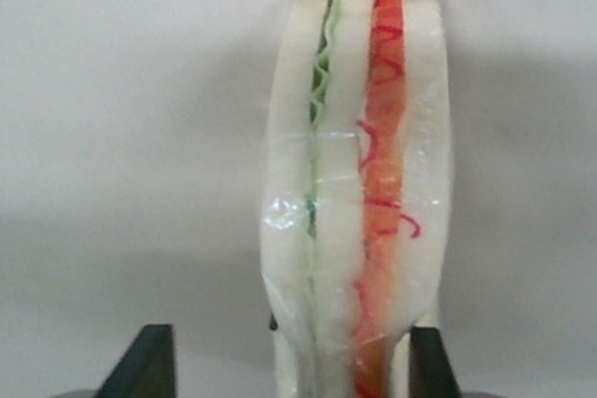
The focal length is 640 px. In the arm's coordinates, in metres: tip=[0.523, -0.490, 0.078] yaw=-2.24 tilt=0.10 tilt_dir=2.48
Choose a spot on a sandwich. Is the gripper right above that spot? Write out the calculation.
Sandwich: pixel (361, 222)
Where the gripper would land: (294, 352)
Offset right in the picture ≈ 0.018 m
Offset up in the picture ≈ 0.036 m
Picture right, in the arm's axes = (cos(yaw), sin(yaw)) = (cos(-2.24), sin(-2.24)) = (-0.620, -0.784)
Picture up, in the arm's axes = (-sin(yaw), cos(yaw)) = (0.784, -0.620)
Move = offset right * picture right + offset up * picture up = 0.018 * (-0.620, -0.784) + 0.036 * (0.784, -0.620) = (0.017, -0.036) m
New position = tip + move = (0.523, -0.490) + (0.017, -0.036) = (0.540, -0.526) m
Distance to move = sqrt(0.017^2 + (-0.036)^2) = 0.040 m
Lined up (within 0.02 m)? 0.040 >= 0.02, so no
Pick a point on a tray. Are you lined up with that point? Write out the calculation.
Tray: pixel (57, 123)
Where the gripper would land: (294, 352)
Offset right in the picture ≈ -0.085 m
Offset up in the picture ≈ 0.044 m
Picture right, in the arm's axes = (cos(yaw), sin(yaw)) = (cos(-2.24), sin(-2.24)) = (-0.620, -0.784)
Picture up, in the arm's axes = (-sin(yaw), cos(yaw)) = (0.784, -0.620)
Move = offset right * picture right + offset up * picture up = -0.085 * (-0.620, -0.784) + 0.044 * (0.784, -0.620) = (0.087, 0.039) m
New position = tip + move = (0.523, -0.490) + (0.087, 0.039) = (0.610, -0.451) m
Distance to move = sqrt(0.087^2 + 0.039^2) = 0.095 m
Lined up (within 0.02 m)? 0.095 >= 0.02, so no
